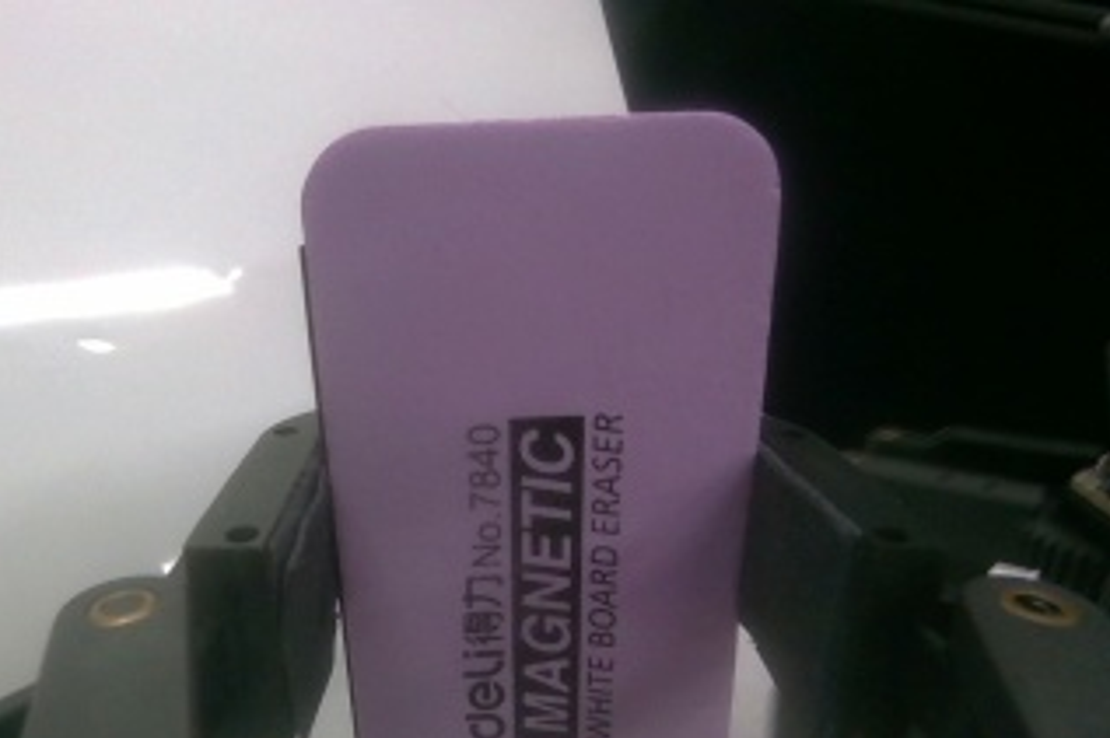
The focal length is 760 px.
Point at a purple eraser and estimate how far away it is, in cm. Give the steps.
Pixel: (544, 253)
Endpoints: (334, 477), (747, 477)
Span in pixels = 747 - 334 = 413 px
Physical span ≈ 4.6 cm
Depth = focal length × physical span / span in pixels = 760 × 4.6 / 413 = 8.5 cm
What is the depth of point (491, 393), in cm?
8.1
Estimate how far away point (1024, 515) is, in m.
0.183
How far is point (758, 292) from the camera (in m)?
0.081
